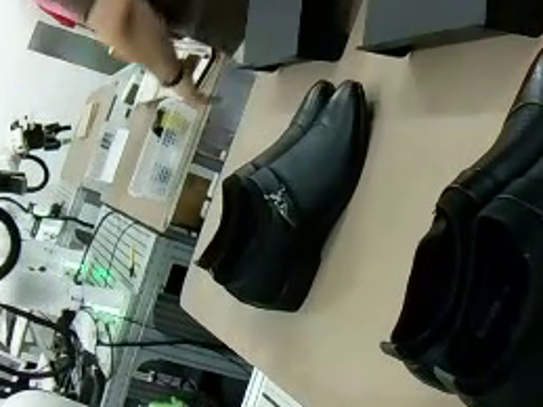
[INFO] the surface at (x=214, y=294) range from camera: 43 inches
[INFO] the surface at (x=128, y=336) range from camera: 86 inches
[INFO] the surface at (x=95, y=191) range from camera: 132 inches
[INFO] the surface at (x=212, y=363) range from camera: 92 inches
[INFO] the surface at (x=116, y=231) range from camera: 105 inches
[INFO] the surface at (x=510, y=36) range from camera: 25 inches
